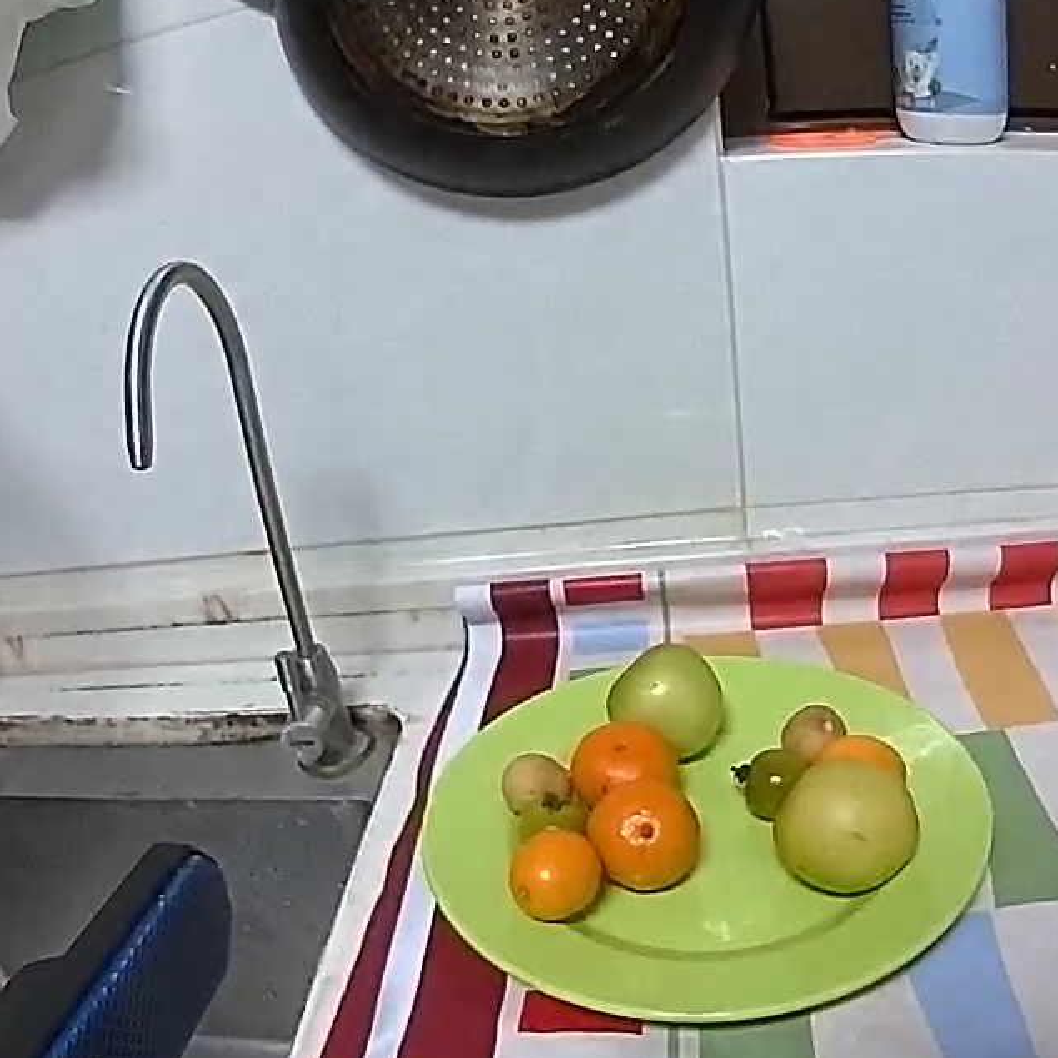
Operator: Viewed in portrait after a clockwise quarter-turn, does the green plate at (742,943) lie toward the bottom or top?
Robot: bottom
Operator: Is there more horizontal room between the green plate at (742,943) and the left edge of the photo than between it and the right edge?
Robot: yes
